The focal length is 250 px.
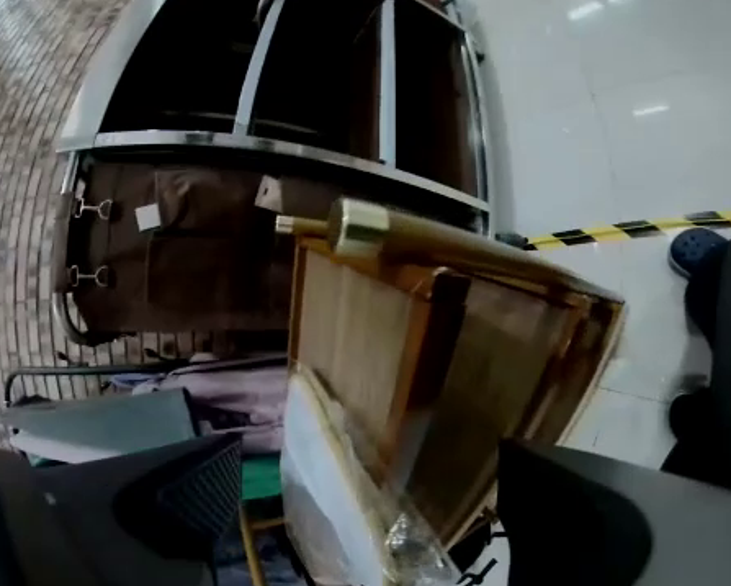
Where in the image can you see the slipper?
[337, 500]

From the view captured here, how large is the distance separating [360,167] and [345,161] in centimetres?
2.9

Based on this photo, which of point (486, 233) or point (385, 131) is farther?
point (486, 233)

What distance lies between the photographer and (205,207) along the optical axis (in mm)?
336

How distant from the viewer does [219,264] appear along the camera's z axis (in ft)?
1.196

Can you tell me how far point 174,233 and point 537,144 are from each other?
2.877 feet

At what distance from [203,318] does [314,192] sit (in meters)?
0.288

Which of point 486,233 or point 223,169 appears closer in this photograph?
point 223,169

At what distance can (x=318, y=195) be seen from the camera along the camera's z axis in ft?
1.389

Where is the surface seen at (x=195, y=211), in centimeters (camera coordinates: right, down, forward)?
(-25.4, -12.7, 32.7)

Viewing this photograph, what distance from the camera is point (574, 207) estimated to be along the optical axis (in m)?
0.503

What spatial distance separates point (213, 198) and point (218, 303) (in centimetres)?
16.7

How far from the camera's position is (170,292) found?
0.330m

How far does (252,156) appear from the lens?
368 millimetres

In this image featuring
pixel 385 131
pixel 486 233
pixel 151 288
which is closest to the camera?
pixel 151 288

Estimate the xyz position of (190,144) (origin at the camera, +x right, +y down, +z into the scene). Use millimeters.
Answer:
(-269, -238, 316)

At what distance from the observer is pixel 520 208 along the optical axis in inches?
25.24

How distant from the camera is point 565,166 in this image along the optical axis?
51.7 cm
